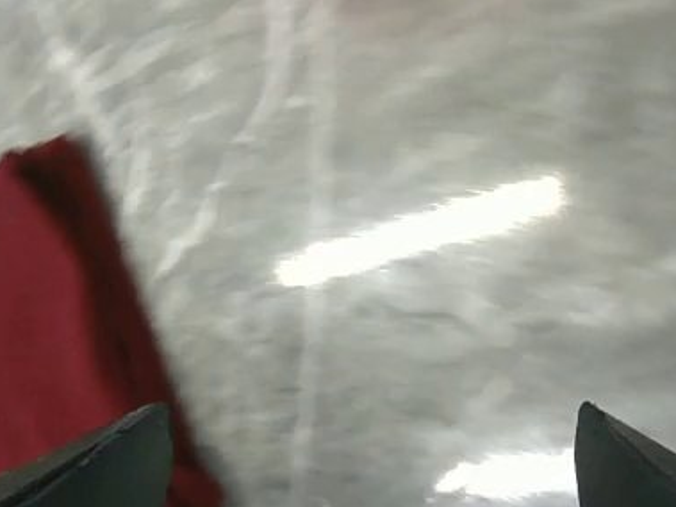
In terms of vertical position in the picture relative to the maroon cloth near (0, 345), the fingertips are further down.
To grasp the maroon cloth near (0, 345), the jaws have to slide left.
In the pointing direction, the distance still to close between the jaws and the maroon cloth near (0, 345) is 13.6 cm.
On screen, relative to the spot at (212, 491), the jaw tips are higher.
